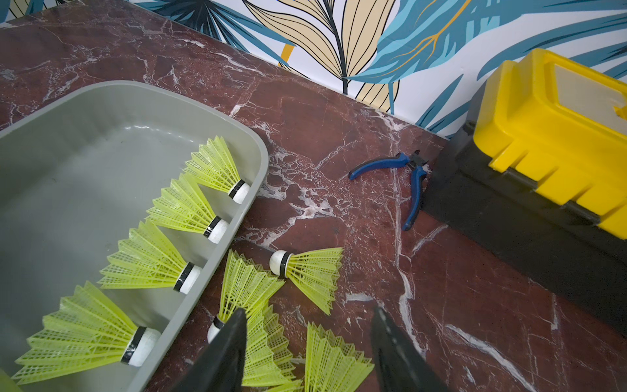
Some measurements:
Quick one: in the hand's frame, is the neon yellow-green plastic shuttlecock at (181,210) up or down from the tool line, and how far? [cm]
Down: 2.9cm
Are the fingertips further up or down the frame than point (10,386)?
Up
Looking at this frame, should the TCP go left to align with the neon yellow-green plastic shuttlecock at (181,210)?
Yes
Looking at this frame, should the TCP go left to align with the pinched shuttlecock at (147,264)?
Yes
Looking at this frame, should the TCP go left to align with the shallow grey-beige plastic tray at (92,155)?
Yes
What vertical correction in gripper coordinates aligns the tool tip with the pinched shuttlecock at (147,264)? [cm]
Down: 5.5cm
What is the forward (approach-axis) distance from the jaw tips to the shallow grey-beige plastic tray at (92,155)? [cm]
21.6cm
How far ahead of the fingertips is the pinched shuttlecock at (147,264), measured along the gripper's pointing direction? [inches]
3.5in
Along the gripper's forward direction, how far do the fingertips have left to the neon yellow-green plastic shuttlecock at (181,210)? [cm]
13.4cm
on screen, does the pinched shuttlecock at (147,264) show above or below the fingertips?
Above
